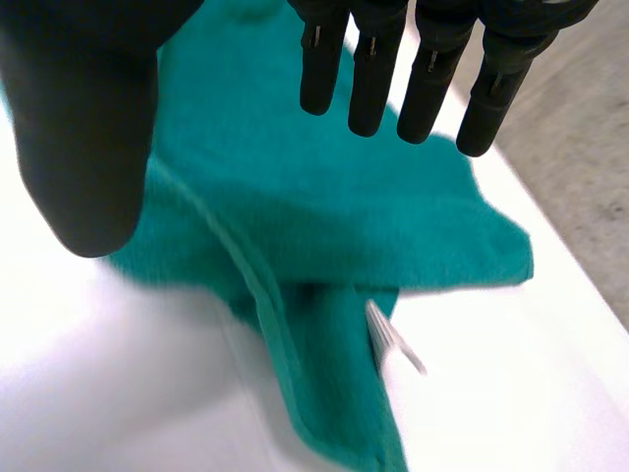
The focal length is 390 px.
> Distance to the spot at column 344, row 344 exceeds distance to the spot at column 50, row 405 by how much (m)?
0.060 m
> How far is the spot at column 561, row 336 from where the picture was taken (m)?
0.379 m
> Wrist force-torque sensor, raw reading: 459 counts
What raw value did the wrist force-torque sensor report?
459 counts
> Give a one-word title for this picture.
Cloth
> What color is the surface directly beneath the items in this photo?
White
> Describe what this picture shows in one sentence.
A black robotic hand hovers over a crumpled teal cloth on a white surface, with a thin, pale pointed object poking out from the fabric.
